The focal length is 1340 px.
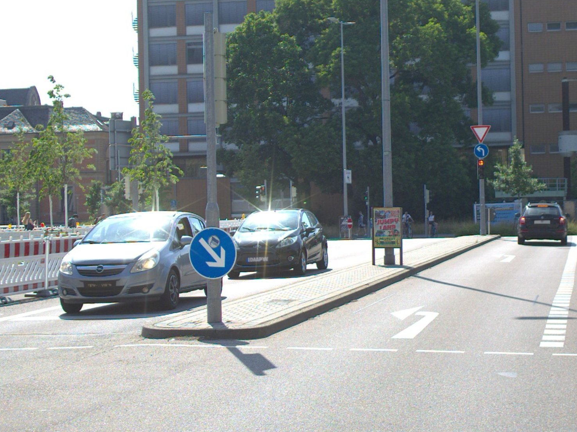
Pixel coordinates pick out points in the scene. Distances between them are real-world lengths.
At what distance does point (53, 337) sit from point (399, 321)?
175 inches

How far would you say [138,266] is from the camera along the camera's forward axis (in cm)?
1905

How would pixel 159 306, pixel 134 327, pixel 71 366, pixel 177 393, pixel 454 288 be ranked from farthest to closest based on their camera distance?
1. pixel 454 288
2. pixel 159 306
3. pixel 134 327
4. pixel 71 366
5. pixel 177 393

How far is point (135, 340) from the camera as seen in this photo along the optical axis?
15.0m

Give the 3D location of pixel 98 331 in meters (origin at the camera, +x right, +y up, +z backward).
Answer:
(-2.38, -1.44, -16.84)

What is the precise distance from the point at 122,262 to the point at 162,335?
4.13m

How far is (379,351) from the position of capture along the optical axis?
13782 mm

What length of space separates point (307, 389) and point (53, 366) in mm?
2891

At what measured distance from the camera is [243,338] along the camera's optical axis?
1501 cm

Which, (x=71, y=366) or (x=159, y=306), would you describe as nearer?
(x=71, y=366)

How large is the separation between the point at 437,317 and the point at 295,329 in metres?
2.57

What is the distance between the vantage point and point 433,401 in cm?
1051

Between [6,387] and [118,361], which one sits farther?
[118,361]

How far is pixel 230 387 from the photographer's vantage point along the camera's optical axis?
11286mm

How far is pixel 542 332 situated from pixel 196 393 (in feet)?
19.8

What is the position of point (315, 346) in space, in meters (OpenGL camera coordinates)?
(0.28, -1.38, -14.28)

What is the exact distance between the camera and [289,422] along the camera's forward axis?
951 centimetres

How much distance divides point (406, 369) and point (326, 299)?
22.2ft

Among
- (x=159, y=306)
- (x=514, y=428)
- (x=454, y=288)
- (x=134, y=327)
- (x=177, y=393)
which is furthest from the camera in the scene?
(x=454, y=288)

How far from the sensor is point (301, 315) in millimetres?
16722

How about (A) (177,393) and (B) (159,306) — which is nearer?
(A) (177,393)

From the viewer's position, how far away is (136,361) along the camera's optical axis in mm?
13037

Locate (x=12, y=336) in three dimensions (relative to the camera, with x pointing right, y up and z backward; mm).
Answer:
(-3324, -1444, -16217)
